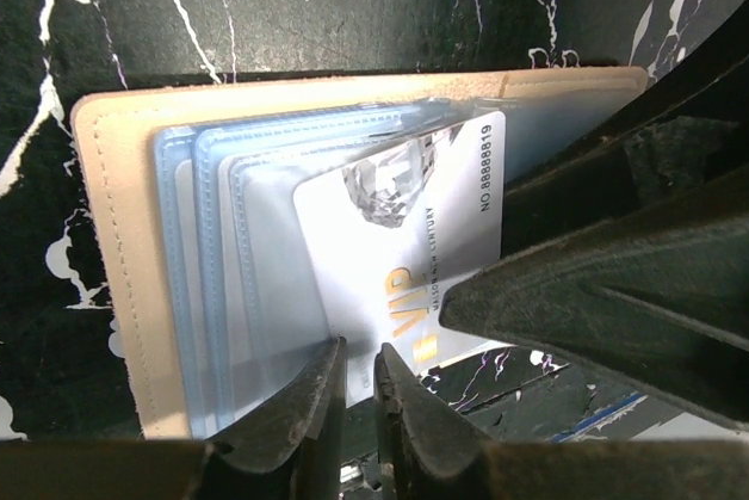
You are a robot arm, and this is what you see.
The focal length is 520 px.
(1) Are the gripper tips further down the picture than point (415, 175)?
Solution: yes
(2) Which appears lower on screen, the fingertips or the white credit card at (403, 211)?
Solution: the fingertips
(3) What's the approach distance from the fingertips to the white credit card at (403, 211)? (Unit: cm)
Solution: 1.5
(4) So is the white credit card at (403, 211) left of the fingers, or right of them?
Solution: right
